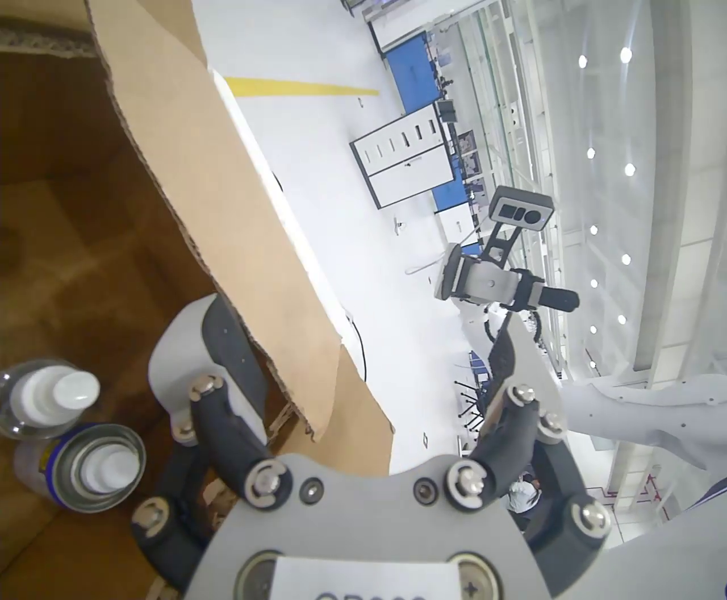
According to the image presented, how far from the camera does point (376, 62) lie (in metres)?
4.942

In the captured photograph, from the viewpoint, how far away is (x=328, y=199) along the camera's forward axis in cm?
208.9

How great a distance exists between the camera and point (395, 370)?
8.392 feet

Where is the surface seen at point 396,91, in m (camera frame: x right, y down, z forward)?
(0.589, -4.759, 6.023)

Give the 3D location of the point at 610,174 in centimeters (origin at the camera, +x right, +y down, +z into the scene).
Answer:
(538.7, -284.9, 575.4)

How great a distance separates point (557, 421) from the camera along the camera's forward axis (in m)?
0.076

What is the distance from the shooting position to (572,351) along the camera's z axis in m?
7.293

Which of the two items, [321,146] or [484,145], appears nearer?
[321,146]

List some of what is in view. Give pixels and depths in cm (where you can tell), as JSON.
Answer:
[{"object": "can", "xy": [85, 466], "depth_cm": 12.1}, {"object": "clear bottle", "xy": [49, 391]}]

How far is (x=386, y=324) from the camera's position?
262.0 cm

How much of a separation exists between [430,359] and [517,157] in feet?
21.256

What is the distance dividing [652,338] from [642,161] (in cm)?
364.2

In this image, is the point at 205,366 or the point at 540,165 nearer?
the point at 205,366

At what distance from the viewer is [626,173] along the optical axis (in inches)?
208.21

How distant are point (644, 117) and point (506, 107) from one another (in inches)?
112.93

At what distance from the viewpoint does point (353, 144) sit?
275.3 cm

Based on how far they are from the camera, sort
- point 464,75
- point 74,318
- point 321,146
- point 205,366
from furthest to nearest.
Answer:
point 464,75
point 321,146
point 74,318
point 205,366

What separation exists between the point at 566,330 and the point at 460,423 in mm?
4988
